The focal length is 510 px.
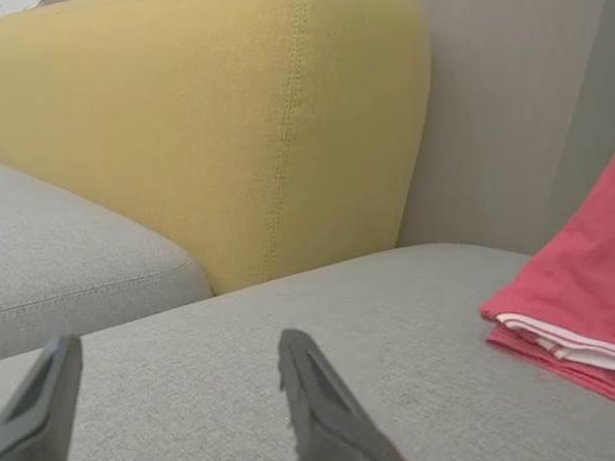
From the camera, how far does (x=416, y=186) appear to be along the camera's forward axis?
0.838m

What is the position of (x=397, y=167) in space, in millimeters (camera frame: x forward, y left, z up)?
(762, -117, 83)

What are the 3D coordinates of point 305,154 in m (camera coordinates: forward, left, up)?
(0.620, 0.005, 0.087)

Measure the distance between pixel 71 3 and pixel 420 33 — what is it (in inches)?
26.00

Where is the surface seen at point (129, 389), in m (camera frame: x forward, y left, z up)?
(0.260, 0.097, -0.087)

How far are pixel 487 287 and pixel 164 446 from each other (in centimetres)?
35.9

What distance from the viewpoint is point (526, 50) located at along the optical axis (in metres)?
0.738

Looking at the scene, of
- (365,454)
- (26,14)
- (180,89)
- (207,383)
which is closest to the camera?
(365,454)

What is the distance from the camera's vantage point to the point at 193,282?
61.0cm

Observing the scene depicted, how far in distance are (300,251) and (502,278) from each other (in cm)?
22.7

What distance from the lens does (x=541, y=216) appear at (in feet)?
2.477

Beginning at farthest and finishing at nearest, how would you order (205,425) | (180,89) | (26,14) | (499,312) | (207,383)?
(26,14) → (180,89) → (499,312) → (207,383) → (205,425)

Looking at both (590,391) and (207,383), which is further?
(590,391)

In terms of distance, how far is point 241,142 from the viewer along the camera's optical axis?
0.620m

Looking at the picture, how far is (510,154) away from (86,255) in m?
0.566

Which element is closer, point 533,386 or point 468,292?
point 533,386

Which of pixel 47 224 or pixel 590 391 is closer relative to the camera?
pixel 590 391

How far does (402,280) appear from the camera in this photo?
0.504 metres

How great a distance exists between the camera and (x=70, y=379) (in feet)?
0.272

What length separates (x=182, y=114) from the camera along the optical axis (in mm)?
682

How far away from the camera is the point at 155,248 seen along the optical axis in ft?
1.982

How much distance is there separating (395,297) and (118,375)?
0.827ft

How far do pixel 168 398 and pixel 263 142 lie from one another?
40.3 centimetres
